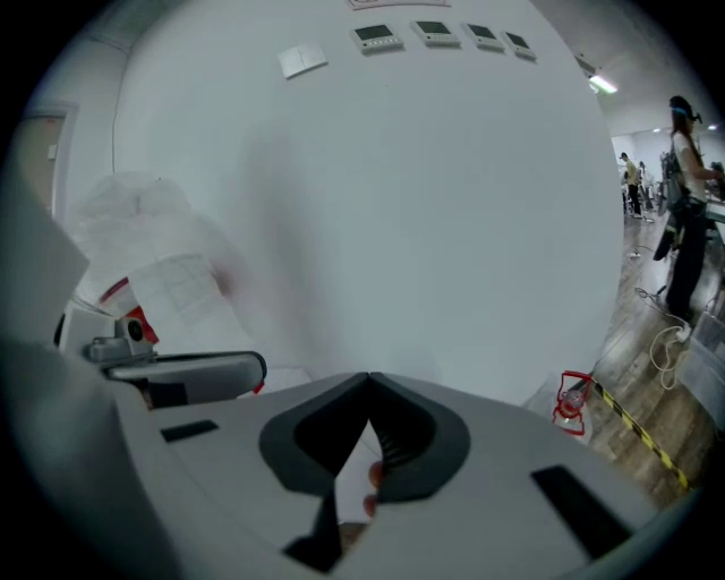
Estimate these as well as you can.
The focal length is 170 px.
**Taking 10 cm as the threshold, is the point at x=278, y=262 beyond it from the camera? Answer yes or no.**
Yes.

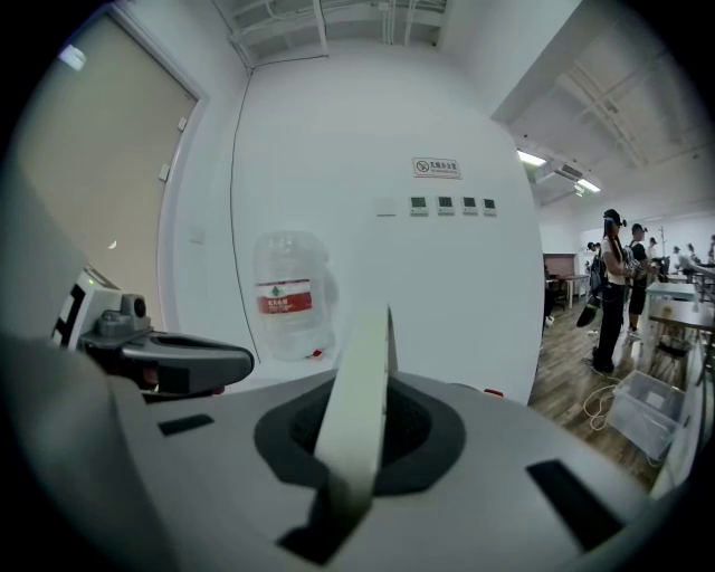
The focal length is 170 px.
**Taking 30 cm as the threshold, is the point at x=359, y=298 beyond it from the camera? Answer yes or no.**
Yes.

